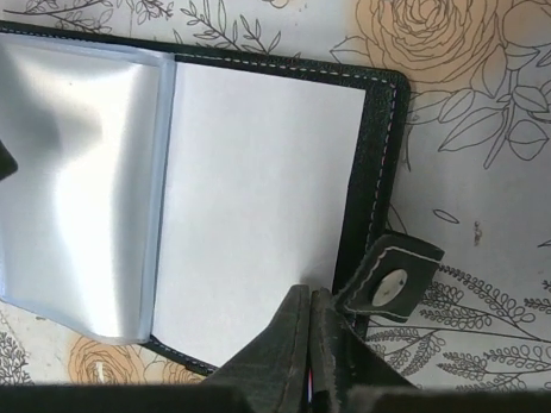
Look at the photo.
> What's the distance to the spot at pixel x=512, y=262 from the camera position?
The distance from the camera to the spot at pixel x=512, y=262 is 0.127 m.
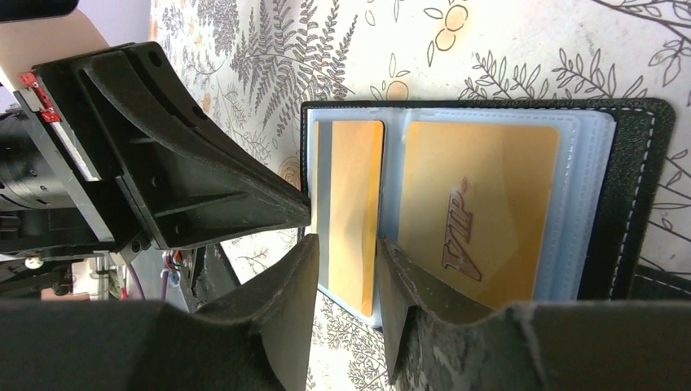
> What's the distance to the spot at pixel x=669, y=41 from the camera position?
The distance from the camera to the spot at pixel x=669, y=41 is 0.084 m.
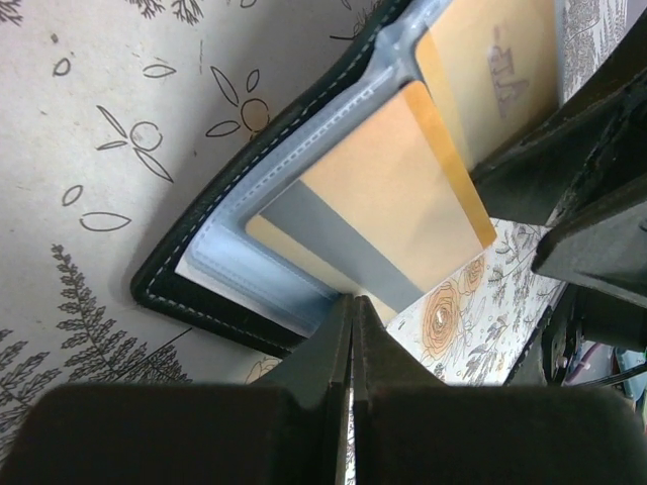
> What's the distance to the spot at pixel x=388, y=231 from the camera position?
The distance from the camera to the spot at pixel x=388, y=231 is 0.136 m.
